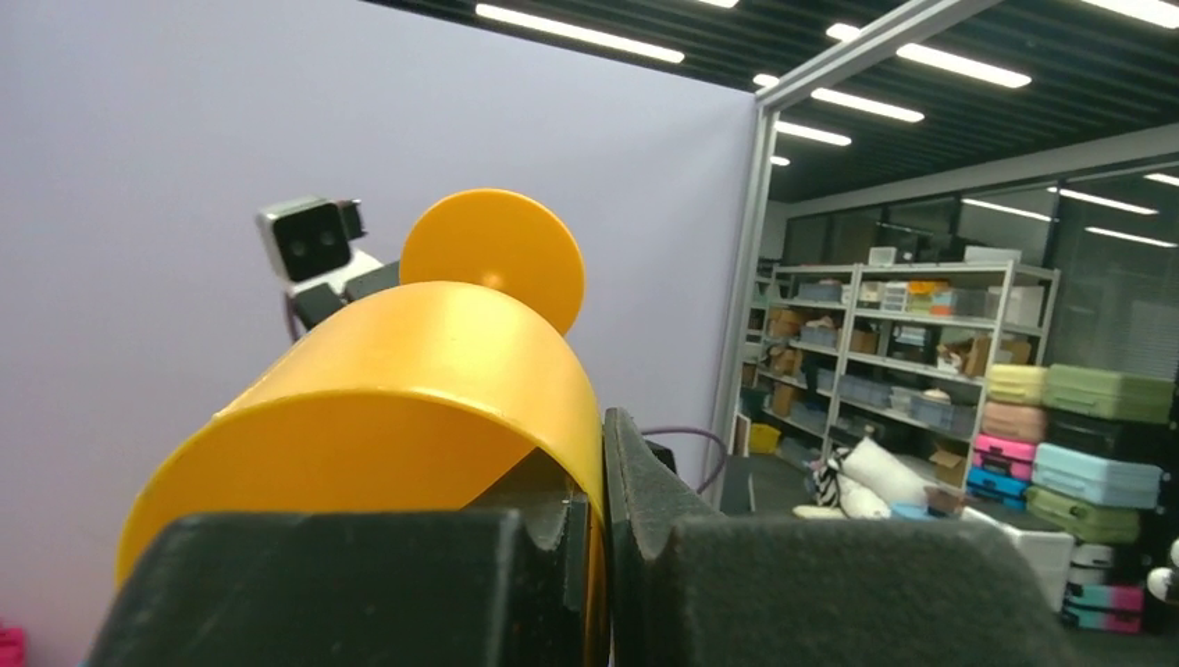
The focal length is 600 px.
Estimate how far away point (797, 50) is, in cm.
317.6
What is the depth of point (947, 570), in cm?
3.2
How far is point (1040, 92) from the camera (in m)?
3.268
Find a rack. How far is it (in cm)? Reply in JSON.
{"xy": [1008, 274], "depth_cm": 370.2}
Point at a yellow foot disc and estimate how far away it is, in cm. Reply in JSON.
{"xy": [488, 239], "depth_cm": 23.2}
